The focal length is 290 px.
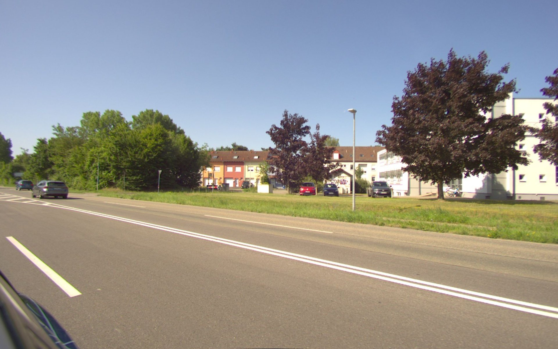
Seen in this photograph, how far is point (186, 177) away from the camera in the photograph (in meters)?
46.3

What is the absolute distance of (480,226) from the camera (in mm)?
9659

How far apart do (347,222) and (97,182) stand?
41.2 meters

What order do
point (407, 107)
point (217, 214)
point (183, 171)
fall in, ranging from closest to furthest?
point (217, 214)
point (407, 107)
point (183, 171)

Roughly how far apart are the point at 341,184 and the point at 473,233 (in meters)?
34.1

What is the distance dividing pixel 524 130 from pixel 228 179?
6155 cm

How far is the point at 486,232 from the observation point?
28.9ft

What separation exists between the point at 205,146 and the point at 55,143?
36.1 m

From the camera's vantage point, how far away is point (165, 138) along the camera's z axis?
4366 cm

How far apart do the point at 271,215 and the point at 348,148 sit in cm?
6638

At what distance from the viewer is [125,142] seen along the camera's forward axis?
1563 inches

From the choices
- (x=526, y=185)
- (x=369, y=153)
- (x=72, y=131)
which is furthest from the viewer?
(x=369, y=153)

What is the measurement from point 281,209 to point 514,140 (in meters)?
14.5

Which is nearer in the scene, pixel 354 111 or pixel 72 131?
pixel 354 111

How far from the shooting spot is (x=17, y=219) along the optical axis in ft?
36.6

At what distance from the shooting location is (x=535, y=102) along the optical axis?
2726 cm

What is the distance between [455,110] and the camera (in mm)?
18715

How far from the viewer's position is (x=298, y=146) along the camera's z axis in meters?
33.6

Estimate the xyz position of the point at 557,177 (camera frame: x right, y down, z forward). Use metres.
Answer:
(26.18, 0.39, 26.84)

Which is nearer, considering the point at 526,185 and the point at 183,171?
the point at 526,185

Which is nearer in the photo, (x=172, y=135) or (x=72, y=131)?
(x=172, y=135)

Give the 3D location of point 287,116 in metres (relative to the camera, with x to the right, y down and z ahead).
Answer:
(1.57, -6.69, 34.78)

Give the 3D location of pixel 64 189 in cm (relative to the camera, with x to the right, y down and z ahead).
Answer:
(-1554, 114, 2147)
